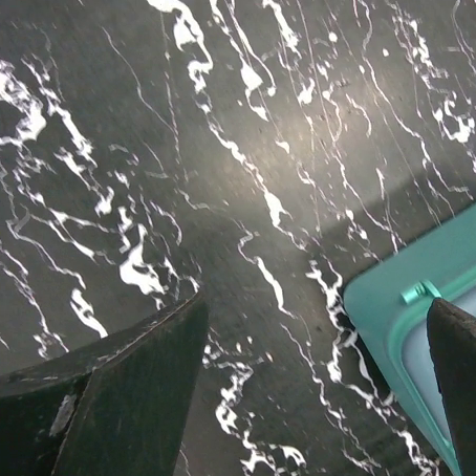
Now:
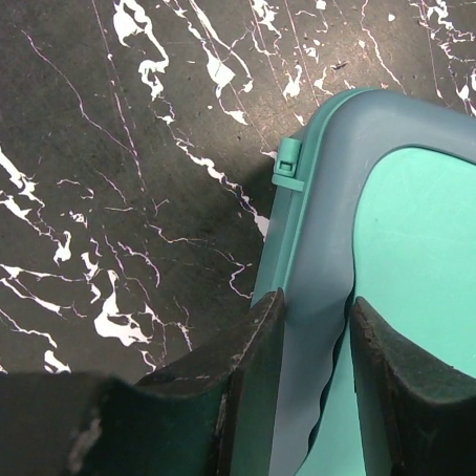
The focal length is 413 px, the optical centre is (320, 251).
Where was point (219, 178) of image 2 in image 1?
[241, 160]
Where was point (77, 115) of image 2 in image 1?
[135, 98]
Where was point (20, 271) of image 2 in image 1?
[67, 217]
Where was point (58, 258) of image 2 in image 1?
[100, 210]
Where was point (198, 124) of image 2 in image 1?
[229, 115]
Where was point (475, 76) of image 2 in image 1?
[448, 103]
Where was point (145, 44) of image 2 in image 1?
[196, 51]
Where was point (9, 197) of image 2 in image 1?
[70, 156]
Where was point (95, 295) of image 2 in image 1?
[126, 245]
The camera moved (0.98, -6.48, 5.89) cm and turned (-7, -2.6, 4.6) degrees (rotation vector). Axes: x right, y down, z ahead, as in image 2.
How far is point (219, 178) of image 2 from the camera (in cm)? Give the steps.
Same point in image 1: (241, 160)
Lens distortion: small
Without the rotation = (241, 160) rotated by (7, 2.6, -4.6) degrees = (249, 113)
Shift in y = 113 - 178 = -65 px
Pixels from centre = 113 - 251 = -138 px
Depth = (focal length * move down - pixels from centre * move ahead) / shift = (413 * (-6.48) - (-138) * 5.89) / (-65) = (-2676.24 - (-812.82)) / (-65) = -1863.42 / (-65) = 28.7 cm
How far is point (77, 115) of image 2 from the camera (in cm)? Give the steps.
Same point in image 1: (135, 98)
Lens distortion: small
Without the rotation = (135, 98) rotated by (7, 2.6, -4.6) degrees = (134, 57)
Shift in y = 57 - 115 = -58 px
Pixels from centre = 57 - 251 = -194 px
Depth = (focal length * move down - pixels from centre * move ahead) / shift = (413 * (-6.48) - (-194) * 5.89) / (-58) = (-2676.24 - (-1142.66)) / (-58) = -1533.58 / (-58) = 26.4 cm
